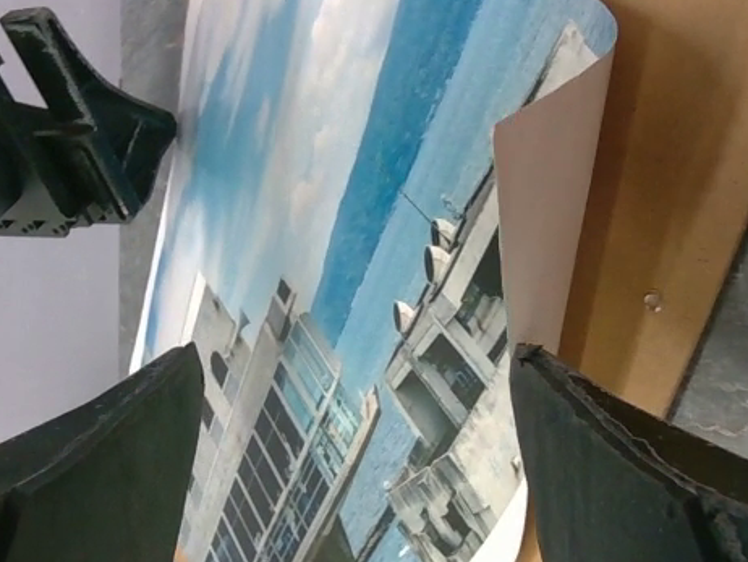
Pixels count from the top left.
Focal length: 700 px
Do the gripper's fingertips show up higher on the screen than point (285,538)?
Yes

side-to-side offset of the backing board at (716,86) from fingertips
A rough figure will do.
Right: 79mm

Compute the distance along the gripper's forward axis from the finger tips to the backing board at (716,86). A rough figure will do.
47mm

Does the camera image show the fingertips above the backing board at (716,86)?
No

